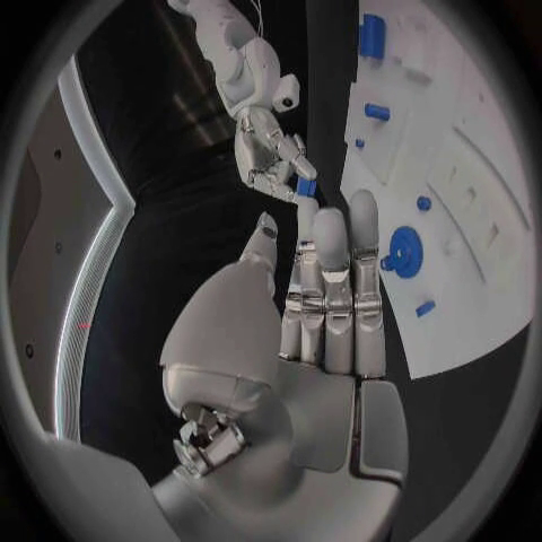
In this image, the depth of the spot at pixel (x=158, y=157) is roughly 1011 millimetres.
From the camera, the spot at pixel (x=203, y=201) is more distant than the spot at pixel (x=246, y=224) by 157 millimetres.
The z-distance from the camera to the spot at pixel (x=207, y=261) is 804 millimetres.
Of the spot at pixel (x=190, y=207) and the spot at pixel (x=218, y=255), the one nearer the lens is the spot at pixel (x=218, y=255).
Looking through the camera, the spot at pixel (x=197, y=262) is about 804 millimetres away.
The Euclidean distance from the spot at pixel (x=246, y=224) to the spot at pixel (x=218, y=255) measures 235 millimetres.
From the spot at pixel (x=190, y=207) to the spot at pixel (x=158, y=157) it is 569 millimetres.
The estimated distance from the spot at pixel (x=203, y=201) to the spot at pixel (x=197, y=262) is 487 millimetres.
